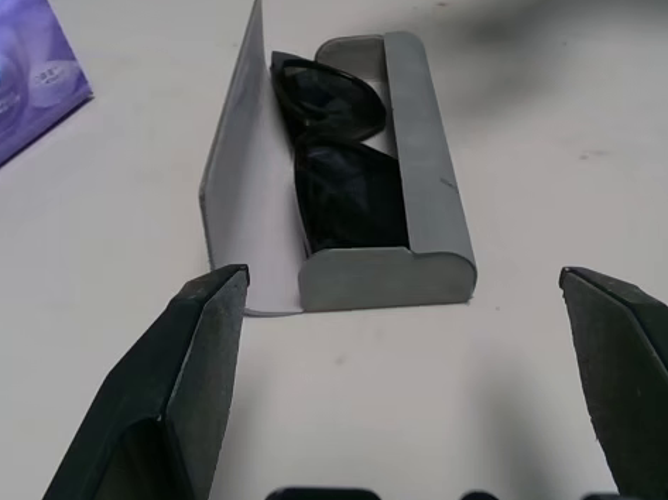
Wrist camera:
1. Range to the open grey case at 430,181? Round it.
0.19 m
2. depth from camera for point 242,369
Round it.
0.18 m
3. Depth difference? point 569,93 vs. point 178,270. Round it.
0.05 m
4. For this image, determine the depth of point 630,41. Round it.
0.29 m
